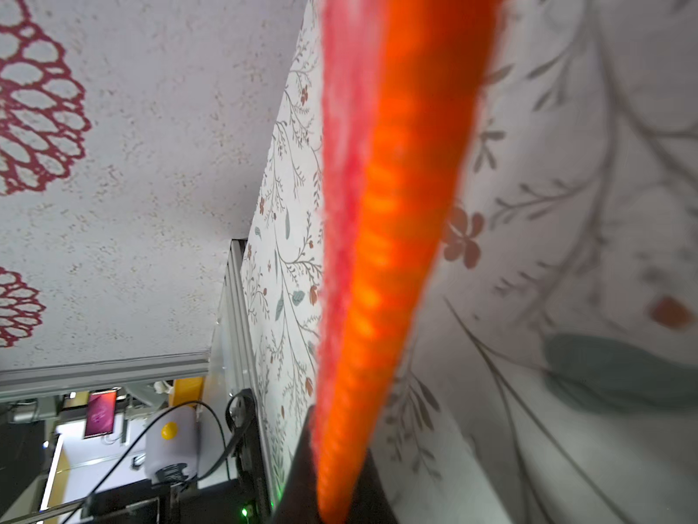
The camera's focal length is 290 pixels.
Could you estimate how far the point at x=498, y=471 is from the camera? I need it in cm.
Maybe 9.0 centimeters.
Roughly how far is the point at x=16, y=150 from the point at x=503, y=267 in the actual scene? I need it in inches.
About 17.6 inches apart.
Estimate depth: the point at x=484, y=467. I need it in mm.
I'd say 94 millimeters.
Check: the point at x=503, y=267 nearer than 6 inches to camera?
Yes.
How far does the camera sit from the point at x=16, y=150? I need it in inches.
About 11.0 inches.
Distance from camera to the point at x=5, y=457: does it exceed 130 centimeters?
No.
